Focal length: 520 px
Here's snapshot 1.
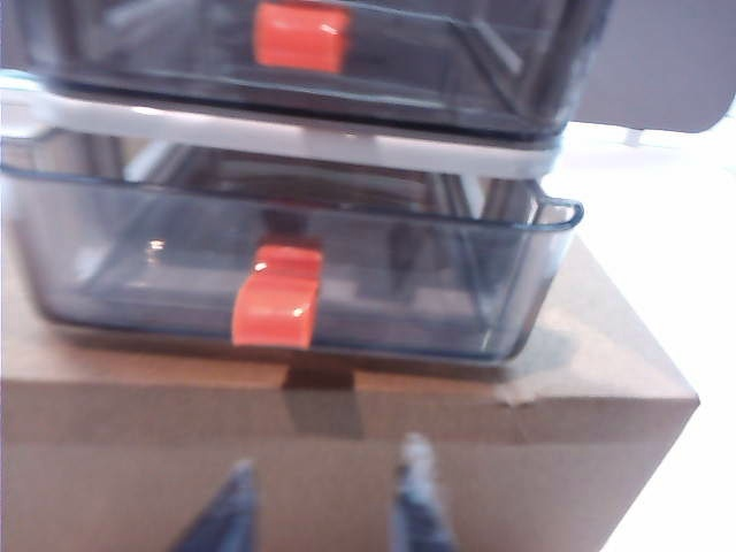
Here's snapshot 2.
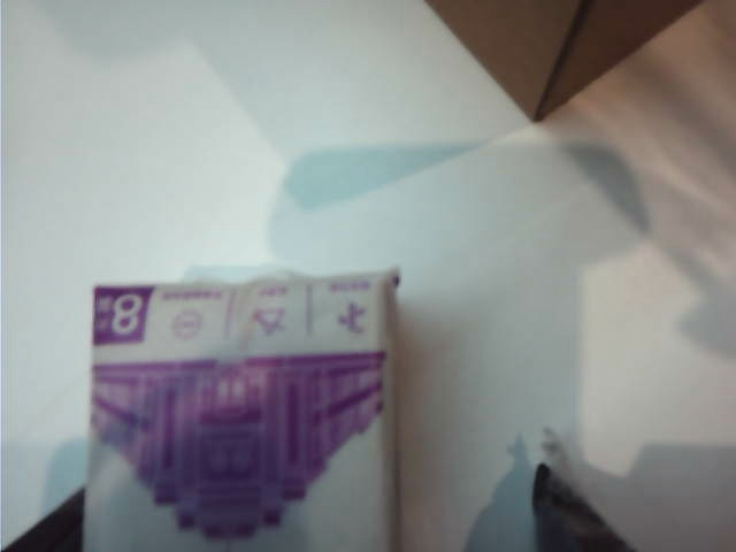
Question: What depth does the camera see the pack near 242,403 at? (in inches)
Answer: Estimated at 3.1in.

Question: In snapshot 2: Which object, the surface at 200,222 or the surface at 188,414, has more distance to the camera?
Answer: The surface at 200,222, it's more distant.

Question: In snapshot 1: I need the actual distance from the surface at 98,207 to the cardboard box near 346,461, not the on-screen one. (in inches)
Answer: I get 3.7in.

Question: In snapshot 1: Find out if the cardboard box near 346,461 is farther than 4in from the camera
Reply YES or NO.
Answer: YES

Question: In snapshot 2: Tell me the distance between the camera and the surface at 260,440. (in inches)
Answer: Maybe 3.1in.

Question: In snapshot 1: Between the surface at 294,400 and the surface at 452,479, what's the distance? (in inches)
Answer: Straight line: 2.3in.

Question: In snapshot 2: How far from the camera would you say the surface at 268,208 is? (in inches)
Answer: 4.9in, roughly.

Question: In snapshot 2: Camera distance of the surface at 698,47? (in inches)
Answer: It's roughly 4.9in from the lens.

